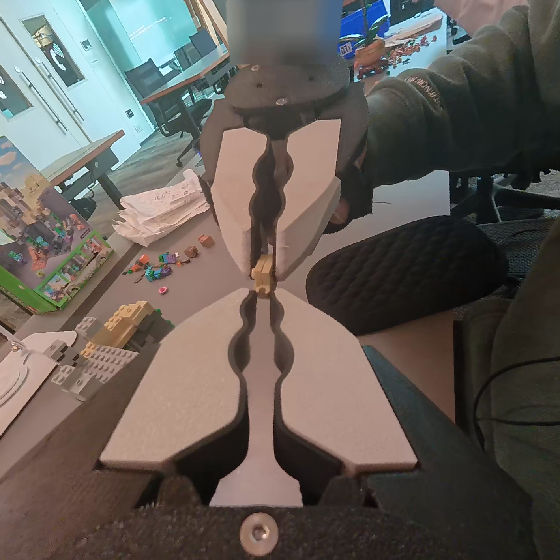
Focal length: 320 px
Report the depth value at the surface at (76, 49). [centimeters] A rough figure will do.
515 centimeters
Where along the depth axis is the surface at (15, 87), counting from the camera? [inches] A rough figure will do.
173 inches
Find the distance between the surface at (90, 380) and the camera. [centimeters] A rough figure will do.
23 centimeters
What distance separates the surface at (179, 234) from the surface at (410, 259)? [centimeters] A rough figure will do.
47 centimeters
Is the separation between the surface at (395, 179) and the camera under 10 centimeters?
no
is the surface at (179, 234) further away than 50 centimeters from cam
yes
